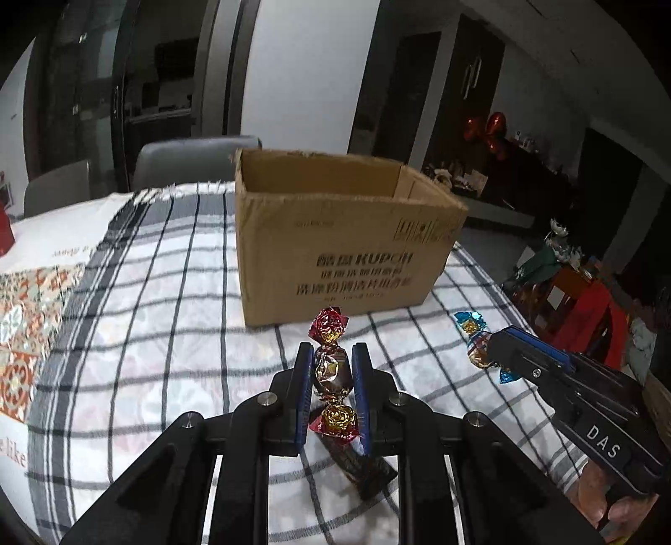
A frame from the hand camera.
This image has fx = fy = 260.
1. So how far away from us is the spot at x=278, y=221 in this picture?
Roughly 186 millimetres from the viewpoint.
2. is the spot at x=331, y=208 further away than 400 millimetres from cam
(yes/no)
No
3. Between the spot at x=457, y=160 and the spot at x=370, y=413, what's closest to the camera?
The spot at x=370, y=413 is the nearer one.
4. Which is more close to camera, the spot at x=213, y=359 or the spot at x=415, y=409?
The spot at x=415, y=409, by the look of it.
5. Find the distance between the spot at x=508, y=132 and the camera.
That's 2051 millimetres.
